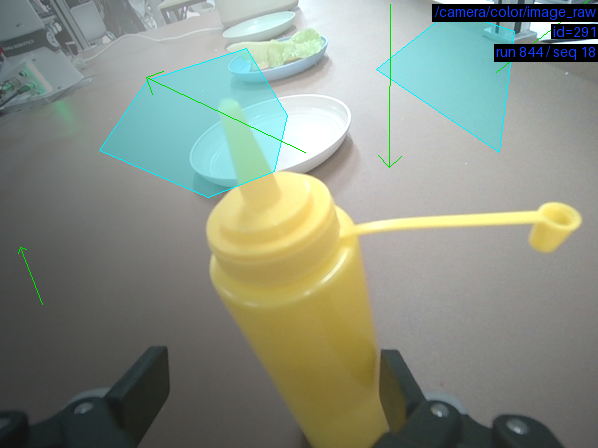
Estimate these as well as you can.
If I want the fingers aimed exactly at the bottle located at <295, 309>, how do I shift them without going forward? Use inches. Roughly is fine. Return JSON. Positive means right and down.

{"right_in": 0, "down_in": -2}

